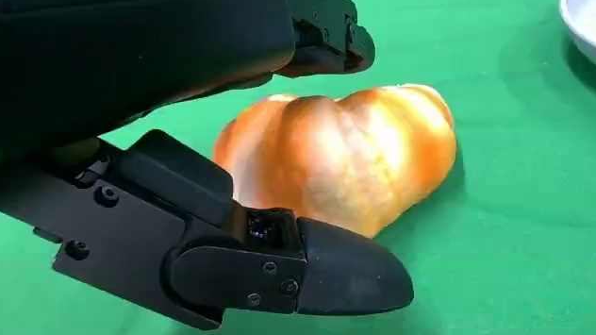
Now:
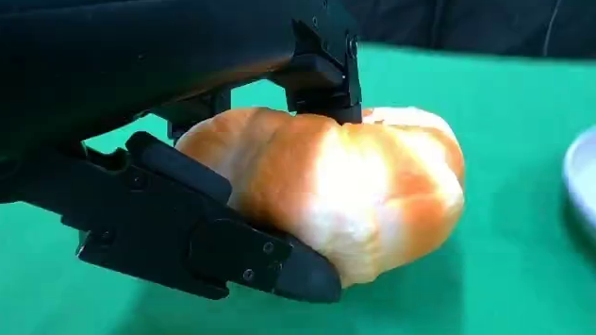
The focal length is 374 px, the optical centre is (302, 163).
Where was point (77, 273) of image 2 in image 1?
hidden
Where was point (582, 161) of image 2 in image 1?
[579, 0]
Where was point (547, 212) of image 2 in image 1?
[552, 60]
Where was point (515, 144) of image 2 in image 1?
[510, 8]
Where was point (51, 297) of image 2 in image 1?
hidden
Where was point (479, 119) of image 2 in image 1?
out of view
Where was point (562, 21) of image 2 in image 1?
out of view
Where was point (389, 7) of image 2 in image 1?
out of view
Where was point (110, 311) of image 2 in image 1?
hidden
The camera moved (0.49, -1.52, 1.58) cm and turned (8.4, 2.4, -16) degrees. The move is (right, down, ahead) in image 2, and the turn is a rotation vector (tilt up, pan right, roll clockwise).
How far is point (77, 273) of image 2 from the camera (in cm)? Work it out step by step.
Match in image 1: hidden, so can't triangulate
Estimated depth ≈ 19.2 cm
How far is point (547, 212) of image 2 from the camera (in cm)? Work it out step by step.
Match in image 1: (552, 60)
Lens distortion: small
Corrected for the turn = (552, 60) rotated by (-8.4, -2.4, 16) degrees = (537, 185)
Disparity in y = 185 - 212 = -27 px
Pixels from centre = 185 - 163 = 22 px
Depth = (focal length · move down - pixels from centre · move ahead) / disparity = (374 · (-1.52) - 22 · 1.58) / (-27) = (-568.48 - 34.76) / (-27) = -603.24 / (-27) = 22.3 cm
